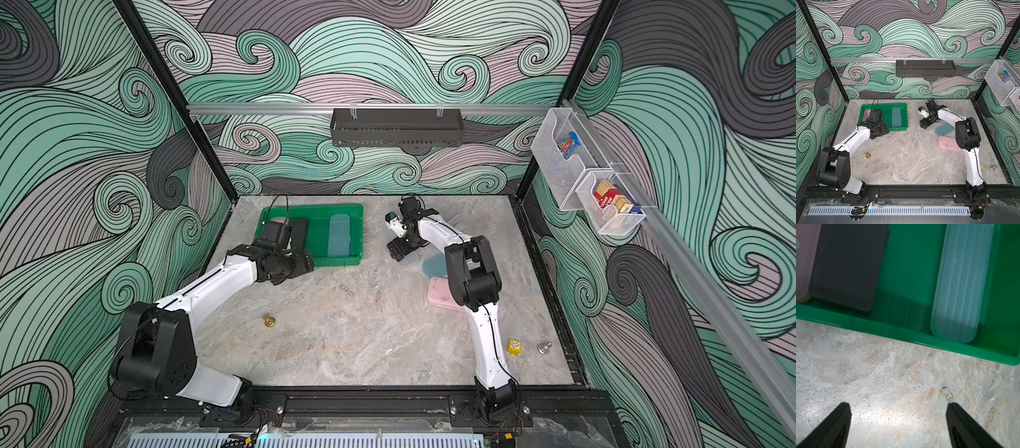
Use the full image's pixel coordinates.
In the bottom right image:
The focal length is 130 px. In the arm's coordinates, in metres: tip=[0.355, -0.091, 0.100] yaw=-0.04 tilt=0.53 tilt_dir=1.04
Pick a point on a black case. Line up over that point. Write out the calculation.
Black case: at (848, 266)
Spot straight below the gripper: (883, 373)
Gap right in the picture ≈ -0.042 m
Gap up in the picture ≈ 0.122 m
Picture right, in the arm's axes = (cos(yaw), sin(yaw)) = (cos(-0.04), sin(-0.04)) = (0.999, -0.040)
Picture up, in the arm's axes = (-sin(yaw), cos(yaw)) = (0.040, 0.999)
Move = gap right × picture right + gap up × picture up = -0.042 × (0.999, -0.040) + 0.122 × (0.040, 0.999) = (-0.037, 0.124) m
Target = tip + move = (0.355, -0.091) + (-0.037, 0.124) = (0.318, 0.033) m
Distance to move = √((-0.037)² + 0.124²) = 0.129 m
Already lined up (within 0.02 m)? 0.129 ≥ 0.02, so no
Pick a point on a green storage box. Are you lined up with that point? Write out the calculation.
Green storage box: at (857, 325)
Spot straight below the gripper: (883, 373)
Gap right in the picture ≈ -0.031 m
Gap up in the picture ≈ 0.060 m
Picture right, in the arm's axes = (cos(yaw), sin(yaw)) = (cos(-0.04), sin(-0.04)) = (0.999, -0.040)
Picture up, in the arm's axes = (-sin(yaw), cos(yaw)) = (0.040, 0.999)
Move = gap right × picture right + gap up × picture up = -0.031 × (0.999, -0.040) + 0.060 × (0.040, 0.999) = (-0.029, 0.061) m
Target = tip + move = (0.355, -0.091) + (-0.029, 0.061) = (0.326, -0.030) m
Distance to move = √((-0.029)² + 0.061²) = 0.068 m
Lined up (within 0.02 m)? 0.068 ≥ 0.02, so no
